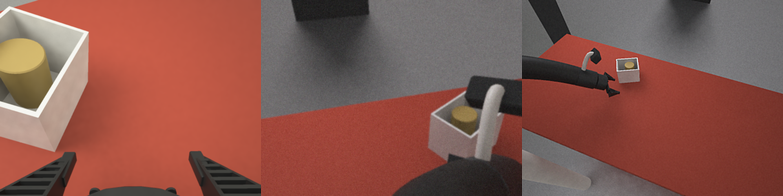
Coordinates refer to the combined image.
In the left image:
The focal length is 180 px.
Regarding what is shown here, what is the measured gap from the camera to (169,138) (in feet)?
0.730

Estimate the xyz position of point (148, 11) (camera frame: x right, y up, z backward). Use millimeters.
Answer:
(38, 176, -367)

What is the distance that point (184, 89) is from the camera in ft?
0.891

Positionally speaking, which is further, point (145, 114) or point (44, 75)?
point (145, 114)

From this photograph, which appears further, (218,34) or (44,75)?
(218,34)

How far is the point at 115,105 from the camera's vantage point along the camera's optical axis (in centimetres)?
23.2

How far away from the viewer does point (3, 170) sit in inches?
6.65

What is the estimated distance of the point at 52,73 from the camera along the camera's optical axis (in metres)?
0.234

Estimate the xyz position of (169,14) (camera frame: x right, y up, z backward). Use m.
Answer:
(0.082, 0.173, -0.376)

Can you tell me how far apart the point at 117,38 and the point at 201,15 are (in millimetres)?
222

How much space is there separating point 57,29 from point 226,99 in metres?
0.252

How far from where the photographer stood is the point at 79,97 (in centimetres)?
22.2

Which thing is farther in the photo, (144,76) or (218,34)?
(218,34)

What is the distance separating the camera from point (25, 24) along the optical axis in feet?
0.597

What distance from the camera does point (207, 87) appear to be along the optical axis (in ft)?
0.934

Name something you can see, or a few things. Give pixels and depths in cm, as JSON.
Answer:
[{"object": "cylinder", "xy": [25, 71], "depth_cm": 15.5}, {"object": "bin", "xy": [63, 90], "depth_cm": 15.4}]

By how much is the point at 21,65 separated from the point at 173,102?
18.7 centimetres

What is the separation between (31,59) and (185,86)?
0.207m
